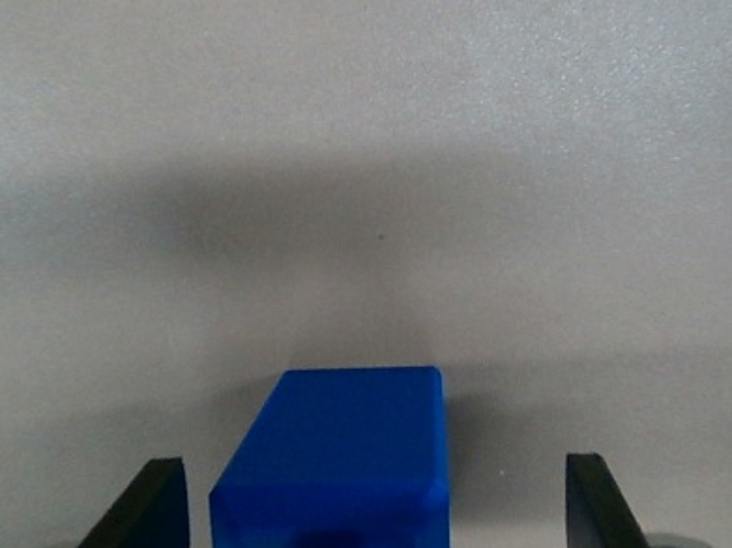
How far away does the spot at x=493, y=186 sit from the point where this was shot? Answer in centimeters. 19.6 centimeters
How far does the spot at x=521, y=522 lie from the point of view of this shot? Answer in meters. 0.215 meters
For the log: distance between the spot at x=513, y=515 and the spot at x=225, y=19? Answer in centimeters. 16.3 centimeters
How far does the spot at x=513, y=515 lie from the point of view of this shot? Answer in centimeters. 21.5 centimeters
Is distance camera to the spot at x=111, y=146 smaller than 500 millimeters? yes
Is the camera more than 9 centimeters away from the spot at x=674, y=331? yes
